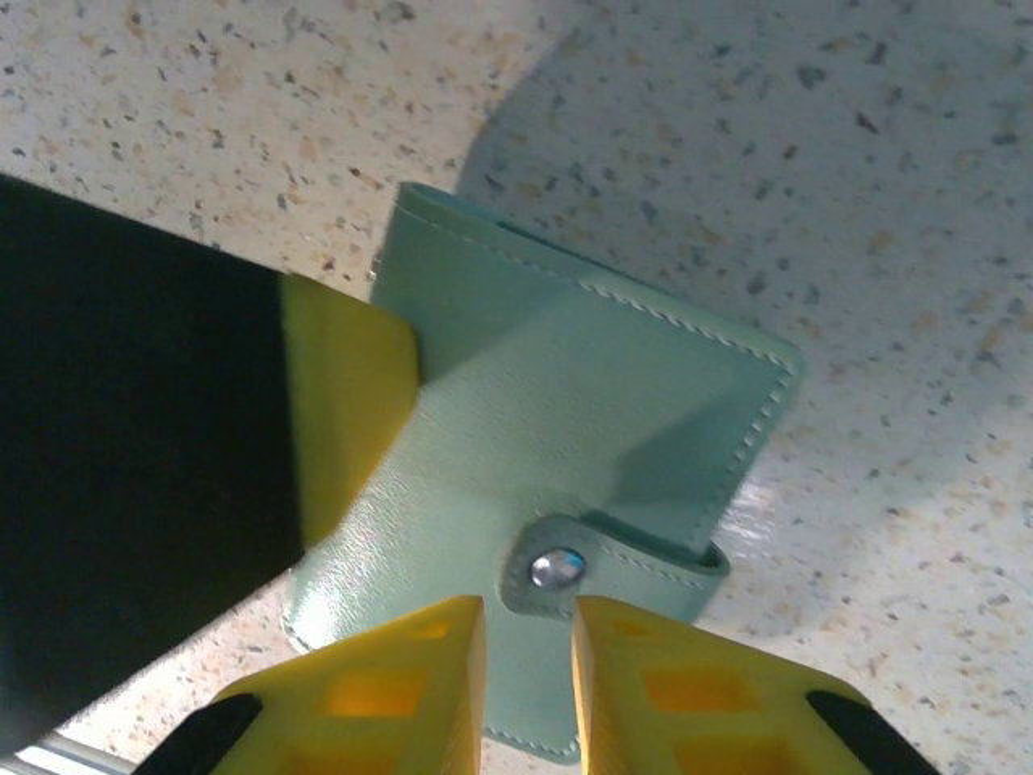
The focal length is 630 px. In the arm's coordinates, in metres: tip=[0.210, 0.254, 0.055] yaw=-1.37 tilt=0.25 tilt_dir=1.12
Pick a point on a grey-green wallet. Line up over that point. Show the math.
Grey-green wallet: at (586, 431)
Spot straight below the gripper: (553, 544)
Offset right in the picture ~ 0.006 m
Offset up in the picture ~ 0.022 m
Picture right, in the arm's axes = (cos(yaw), sin(yaw)) = (cos(-1.37), sin(-1.37)) = (0.199, -0.980)
Picture up, in the arm's axes = (-sin(yaw), cos(yaw)) = (0.980, 0.199)
Move = offset right * picture right + offset up * picture up = 0.006 * (0.199, -0.980) + 0.022 * (0.980, 0.199) = (0.023, -0.002) m
Goal = tip + move = (0.210, 0.254) + (0.023, -0.002) = (0.233, 0.252) m
Length of the move = sqrt(0.023**2 + (-0.002)**2) = 0.023 m
Lined up before moving (within 0.02 m)? 0.023 >= 0.02, so no
